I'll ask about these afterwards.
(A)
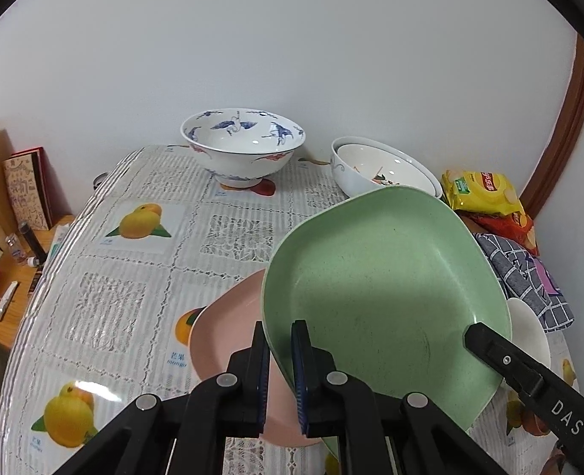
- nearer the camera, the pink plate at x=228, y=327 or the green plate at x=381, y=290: the green plate
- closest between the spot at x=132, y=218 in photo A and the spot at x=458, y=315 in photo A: the spot at x=458, y=315 in photo A
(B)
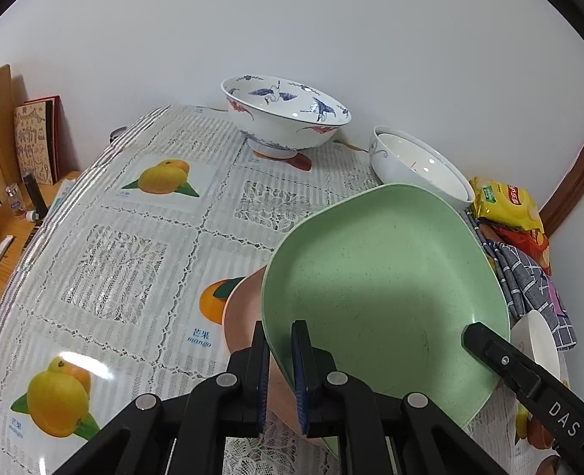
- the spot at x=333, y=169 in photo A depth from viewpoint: 38.0 centimetres
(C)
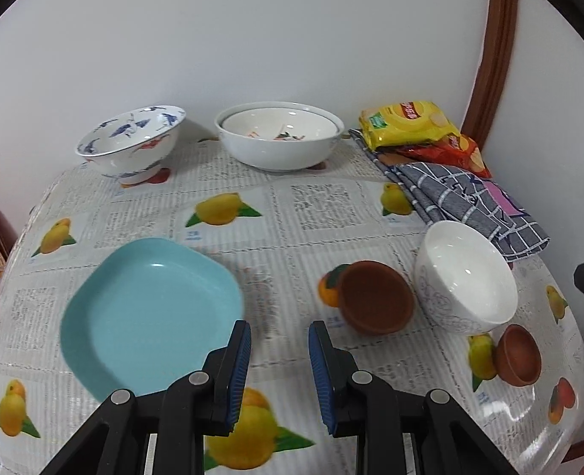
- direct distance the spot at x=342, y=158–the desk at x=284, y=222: 20.0 centimetres
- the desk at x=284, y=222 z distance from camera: 29.9 centimetres
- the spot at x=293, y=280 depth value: 24.3 centimetres
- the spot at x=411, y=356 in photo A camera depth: 13.0 centimetres
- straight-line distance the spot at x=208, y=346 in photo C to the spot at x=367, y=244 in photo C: 19.9 centimetres
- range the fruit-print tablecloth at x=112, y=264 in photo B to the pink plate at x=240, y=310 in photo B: 11.6 centimetres
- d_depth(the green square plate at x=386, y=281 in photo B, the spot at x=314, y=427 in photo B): 8.7 centimetres
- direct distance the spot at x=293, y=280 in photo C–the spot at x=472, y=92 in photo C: 68.0 centimetres
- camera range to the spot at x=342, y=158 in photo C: 43.0 centimetres
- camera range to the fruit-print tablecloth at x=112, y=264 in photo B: 17.5 centimetres
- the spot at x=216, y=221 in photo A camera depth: 31.0 centimetres
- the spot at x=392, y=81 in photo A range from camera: 38.4 centimetres
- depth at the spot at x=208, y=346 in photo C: 18.0 centimetres
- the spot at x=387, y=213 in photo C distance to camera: 33.4 centimetres
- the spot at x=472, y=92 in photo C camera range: 48.3 centimetres
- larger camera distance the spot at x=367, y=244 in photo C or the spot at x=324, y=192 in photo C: the spot at x=324, y=192 in photo C
